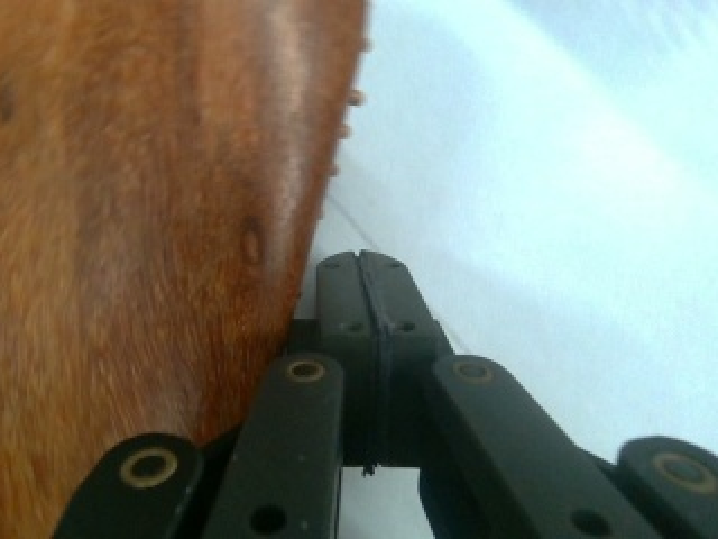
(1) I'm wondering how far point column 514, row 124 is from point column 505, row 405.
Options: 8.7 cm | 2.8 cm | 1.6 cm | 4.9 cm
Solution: 8.7 cm
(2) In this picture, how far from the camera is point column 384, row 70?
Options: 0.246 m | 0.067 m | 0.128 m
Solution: 0.128 m
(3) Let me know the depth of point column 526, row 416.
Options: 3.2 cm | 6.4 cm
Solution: 6.4 cm
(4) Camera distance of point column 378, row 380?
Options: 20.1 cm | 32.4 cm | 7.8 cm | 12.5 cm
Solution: 7.8 cm
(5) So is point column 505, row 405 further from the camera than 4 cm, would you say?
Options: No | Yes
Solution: Yes
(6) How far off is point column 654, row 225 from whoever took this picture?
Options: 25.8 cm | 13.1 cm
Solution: 13.1 cm
